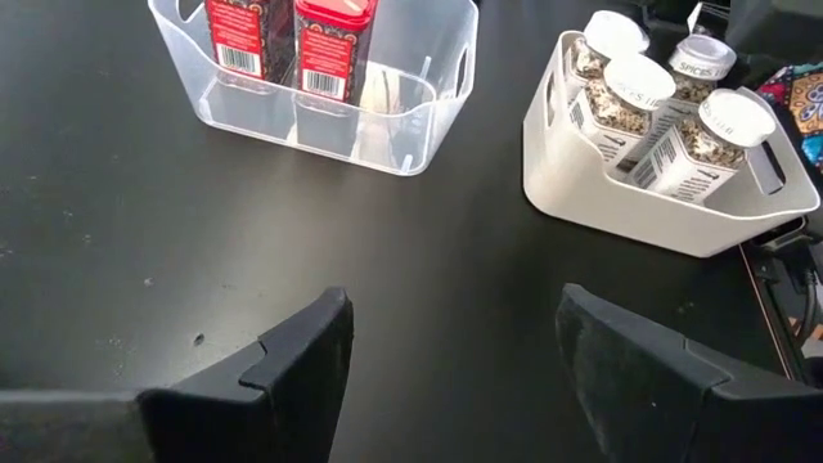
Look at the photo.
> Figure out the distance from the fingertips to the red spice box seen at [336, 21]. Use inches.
9.0 inches
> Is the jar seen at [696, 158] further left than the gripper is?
no
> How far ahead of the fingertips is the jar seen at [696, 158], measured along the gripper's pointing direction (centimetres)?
20.2 centimetres
